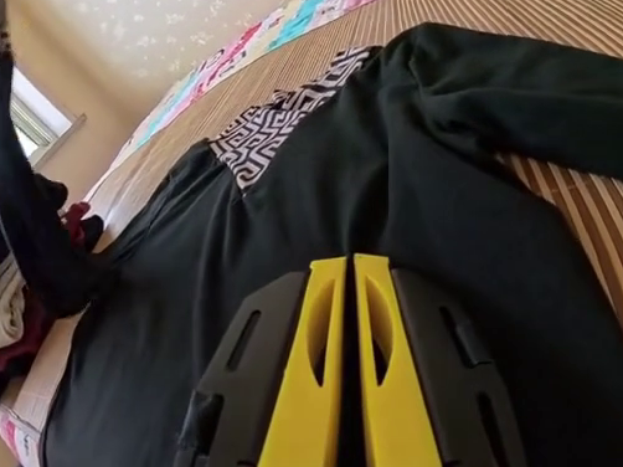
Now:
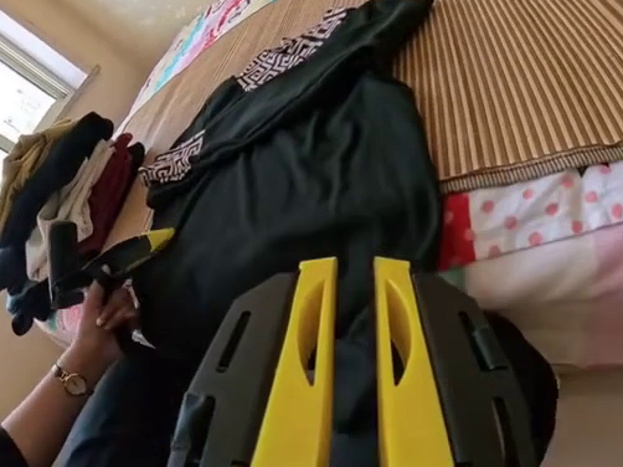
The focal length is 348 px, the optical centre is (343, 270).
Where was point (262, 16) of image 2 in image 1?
[257, 68]
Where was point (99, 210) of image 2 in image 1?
[36, 302]
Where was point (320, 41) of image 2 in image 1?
[330, 90]
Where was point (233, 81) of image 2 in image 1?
[206, 146]
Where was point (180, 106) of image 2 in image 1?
[149, 172]
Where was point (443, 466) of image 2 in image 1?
on the gripper
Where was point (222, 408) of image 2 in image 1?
on the gripper
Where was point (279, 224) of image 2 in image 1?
out of view
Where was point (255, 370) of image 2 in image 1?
on the gripper
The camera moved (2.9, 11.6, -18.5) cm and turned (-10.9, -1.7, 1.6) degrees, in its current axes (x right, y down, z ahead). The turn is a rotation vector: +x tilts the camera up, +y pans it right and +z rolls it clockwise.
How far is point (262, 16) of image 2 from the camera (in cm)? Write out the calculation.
Match in image 1: (257, 68)
Lens distortion: too large to triangulate
Depth ≈ 78.1 cm
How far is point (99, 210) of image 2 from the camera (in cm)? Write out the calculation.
Match in image 1: (36, 302)
Lens distortion: too large to triangulate
Depth ≈ 67.5 cm
